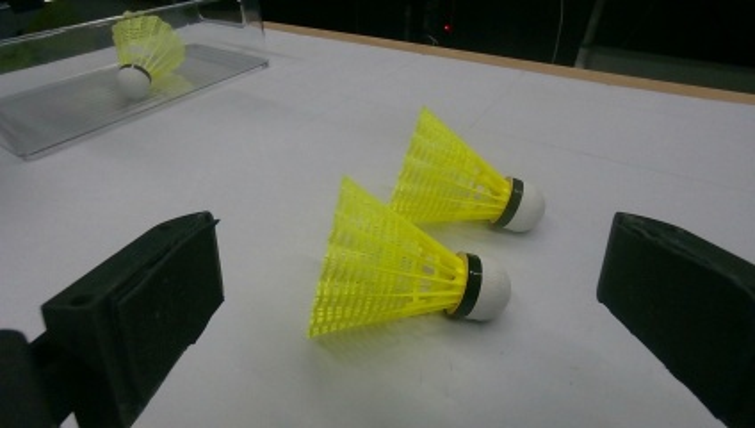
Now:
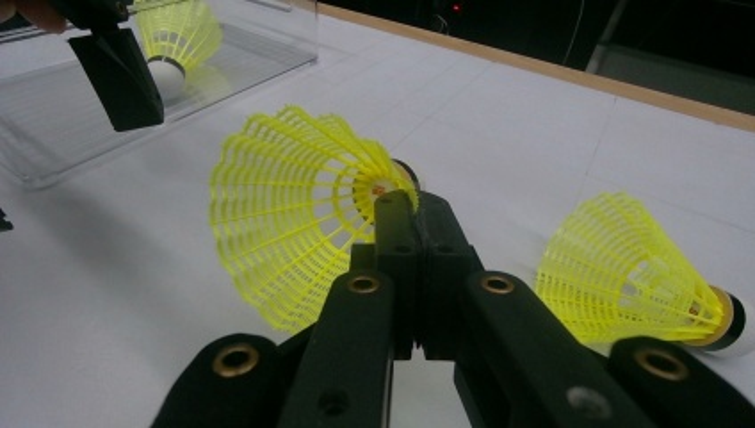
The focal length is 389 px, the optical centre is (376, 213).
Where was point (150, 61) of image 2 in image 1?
[121, 69]
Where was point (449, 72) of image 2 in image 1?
[380, 64]
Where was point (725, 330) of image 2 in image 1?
[505, 205]
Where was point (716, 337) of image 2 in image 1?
[501, 212]
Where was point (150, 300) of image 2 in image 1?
[96, 219]
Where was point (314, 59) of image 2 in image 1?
[264, 64]
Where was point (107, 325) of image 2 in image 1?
[62, 234]
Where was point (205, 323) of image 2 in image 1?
[132, 230]
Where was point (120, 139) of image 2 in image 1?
[94, 126]
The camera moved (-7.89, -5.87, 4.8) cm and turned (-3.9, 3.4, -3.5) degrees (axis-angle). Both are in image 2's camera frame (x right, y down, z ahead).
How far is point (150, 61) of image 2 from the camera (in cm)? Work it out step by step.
Match in image 1: (121, 69)
Lens distortion: small
Corrected for the turn = (121, 69) rotated by (3.9, -3.4, 3.5) degrees = (89, 14)
Disparity in x = 89 − 150 = -61 px
Pixels from centre = 89 − 376 = -287 px
Depth = (focal length × move right − pixels from centre × move ahead) ÷ disparity = (389 × (-7.89) − (-287) × 4.8) ÷ (-61) = (-3069.21 − (-1377.6)) ÷ (-61) = -1691.61 ÷ (-61) = 27.7 cm
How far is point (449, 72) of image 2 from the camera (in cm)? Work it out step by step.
Match in image 1: (380, 64)
Lens distortion: small
Corrected for the turn = (380, 64) rotated by (3.9, -3.4, 3.5) degrees = (367, 33)
Disparity in x = 367 − 449 = -82 px
Pixels from centre = 367 − 376 = -9 px
Depth = (focal length × move right − pixels from centre × move ahead) ÷ disparity = (389 × (-7.89) − (-9) × 4.8) ÷ (-82) = (-3069.21 − (-43.2)) ÷ (-82) = -3026.01 ÷ (-82) = 36.9 cm
